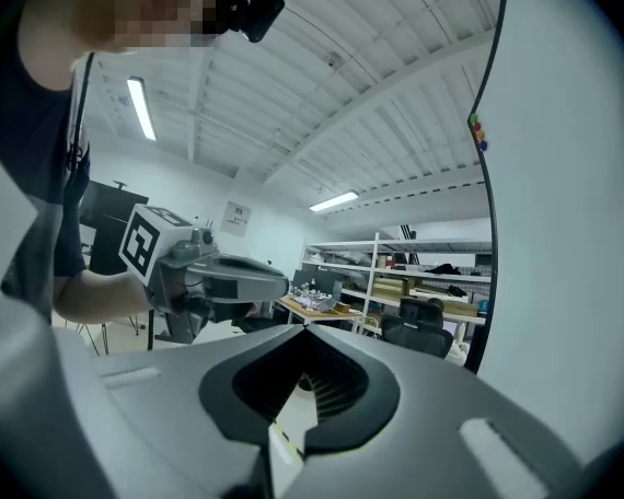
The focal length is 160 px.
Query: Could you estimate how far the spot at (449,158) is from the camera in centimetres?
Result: About 157 cm.
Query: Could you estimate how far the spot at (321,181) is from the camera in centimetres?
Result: About 287 cm.
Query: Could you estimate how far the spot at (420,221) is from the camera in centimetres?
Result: About 266 cm.
